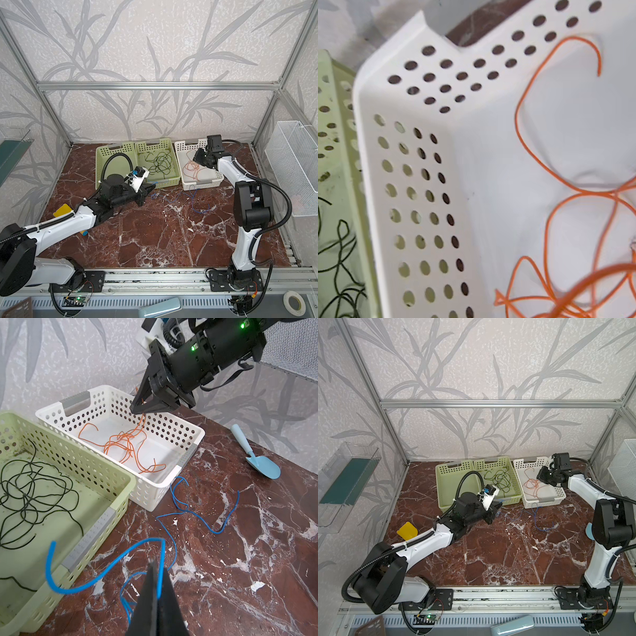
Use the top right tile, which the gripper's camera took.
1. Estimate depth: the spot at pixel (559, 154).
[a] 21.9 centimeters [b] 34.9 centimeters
[a] 21.9 centimeters
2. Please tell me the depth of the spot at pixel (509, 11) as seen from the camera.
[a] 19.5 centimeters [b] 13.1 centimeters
[a] 19.5 centimeters
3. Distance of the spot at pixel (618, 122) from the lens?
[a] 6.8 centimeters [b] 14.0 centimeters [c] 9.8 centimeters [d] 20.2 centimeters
[d] 20.2 centimeters
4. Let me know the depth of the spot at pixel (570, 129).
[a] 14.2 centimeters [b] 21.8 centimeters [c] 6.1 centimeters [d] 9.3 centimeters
[b] 21.8 centimeters
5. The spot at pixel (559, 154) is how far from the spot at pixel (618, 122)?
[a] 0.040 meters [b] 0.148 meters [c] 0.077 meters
[a] 0.040 meters
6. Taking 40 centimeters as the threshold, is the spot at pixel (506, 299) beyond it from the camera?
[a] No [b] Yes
[a] No
